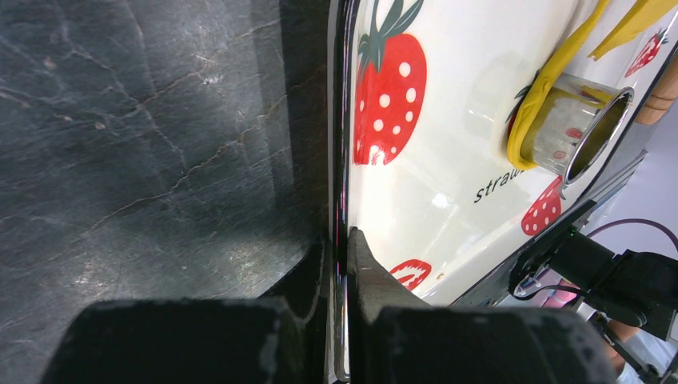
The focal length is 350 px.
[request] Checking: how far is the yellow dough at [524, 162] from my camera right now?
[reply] roughly 0.220 m
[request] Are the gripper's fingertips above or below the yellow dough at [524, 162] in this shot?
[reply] below
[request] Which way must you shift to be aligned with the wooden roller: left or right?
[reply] right
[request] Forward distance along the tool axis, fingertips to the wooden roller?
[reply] roughly 0.193 m
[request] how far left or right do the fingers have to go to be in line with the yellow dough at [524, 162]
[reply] right by 0.117 m
